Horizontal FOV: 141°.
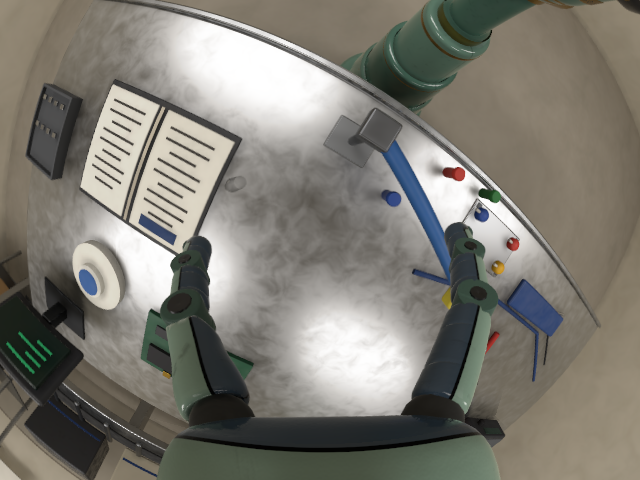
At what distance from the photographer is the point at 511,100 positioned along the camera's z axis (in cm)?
120.4

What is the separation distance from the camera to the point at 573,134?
124.5 centimetres

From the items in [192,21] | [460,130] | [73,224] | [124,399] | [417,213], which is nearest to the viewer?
[417,213]

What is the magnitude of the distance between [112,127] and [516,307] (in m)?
1.306

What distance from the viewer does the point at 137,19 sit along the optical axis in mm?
393

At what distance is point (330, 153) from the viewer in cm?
54.0

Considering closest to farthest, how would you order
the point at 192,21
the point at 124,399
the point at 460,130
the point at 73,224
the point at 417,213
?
the point at 417,213
the point at 192,21
the point at 73,224
the point at 460,130
the point at 124,399

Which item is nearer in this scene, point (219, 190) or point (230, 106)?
point (230, 106)

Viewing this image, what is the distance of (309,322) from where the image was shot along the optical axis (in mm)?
672

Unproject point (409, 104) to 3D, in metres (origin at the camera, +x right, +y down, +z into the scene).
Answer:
(0.300, -0.454, 0.754)

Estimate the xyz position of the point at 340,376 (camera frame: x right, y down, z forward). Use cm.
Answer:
(6.5, 43.1, 74.3)

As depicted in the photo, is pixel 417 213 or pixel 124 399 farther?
pixel 124 399

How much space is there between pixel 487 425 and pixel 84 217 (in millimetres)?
1857

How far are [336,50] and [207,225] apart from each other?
46.86 inches

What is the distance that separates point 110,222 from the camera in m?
0.570

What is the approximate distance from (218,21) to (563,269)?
128.8 centimetres

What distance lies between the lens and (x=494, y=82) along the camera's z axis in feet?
3.848

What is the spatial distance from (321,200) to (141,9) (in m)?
0.755

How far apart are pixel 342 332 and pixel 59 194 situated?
100.8cm

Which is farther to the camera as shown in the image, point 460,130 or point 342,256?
point 460,130

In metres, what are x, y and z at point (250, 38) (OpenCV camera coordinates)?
(-0.157, -0.454, 0.448)

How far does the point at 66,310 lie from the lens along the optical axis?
650mm

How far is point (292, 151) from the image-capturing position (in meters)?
0.536
